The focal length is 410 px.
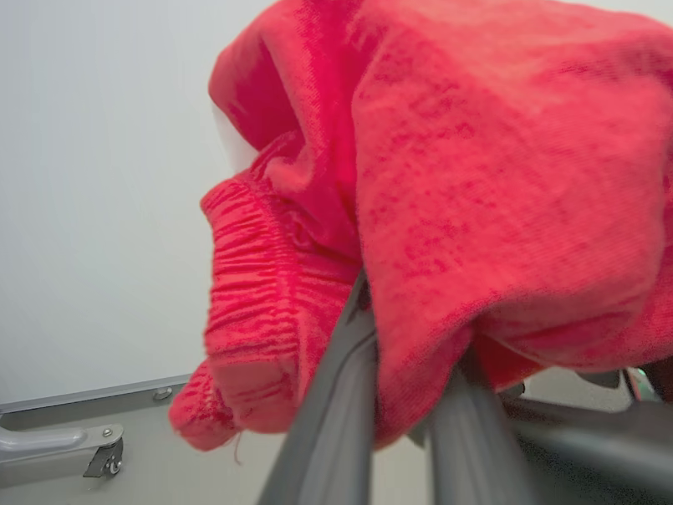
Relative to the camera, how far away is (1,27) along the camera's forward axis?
1.963ft

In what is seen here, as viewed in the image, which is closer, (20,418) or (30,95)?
(30,95)

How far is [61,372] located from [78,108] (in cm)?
48.2

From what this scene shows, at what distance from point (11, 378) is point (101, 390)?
5.82 inches

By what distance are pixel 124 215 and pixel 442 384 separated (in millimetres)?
768

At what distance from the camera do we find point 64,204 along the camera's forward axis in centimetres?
70.4

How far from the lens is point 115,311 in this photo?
0.790 metres

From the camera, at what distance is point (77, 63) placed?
0.637 m

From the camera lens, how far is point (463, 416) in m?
0.063

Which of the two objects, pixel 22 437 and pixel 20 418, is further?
pixel 20 418

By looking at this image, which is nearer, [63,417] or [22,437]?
[22,437]

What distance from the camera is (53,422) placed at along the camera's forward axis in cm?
84.6

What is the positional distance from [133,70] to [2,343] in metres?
0.525

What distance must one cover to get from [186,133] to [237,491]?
1.990ft

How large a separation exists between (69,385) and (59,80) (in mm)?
548

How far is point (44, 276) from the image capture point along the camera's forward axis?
73.7 cm

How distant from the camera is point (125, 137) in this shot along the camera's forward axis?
0.689m

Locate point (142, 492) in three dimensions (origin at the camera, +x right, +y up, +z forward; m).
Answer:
(-0.321, -0.399, 0.715)

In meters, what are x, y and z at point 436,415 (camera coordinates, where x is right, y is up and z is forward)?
(0.017, -0.027, 0.067)

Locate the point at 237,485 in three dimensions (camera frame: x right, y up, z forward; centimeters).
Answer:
(-16.7, -39.5, 71.7)

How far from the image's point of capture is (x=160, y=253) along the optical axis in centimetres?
77.1
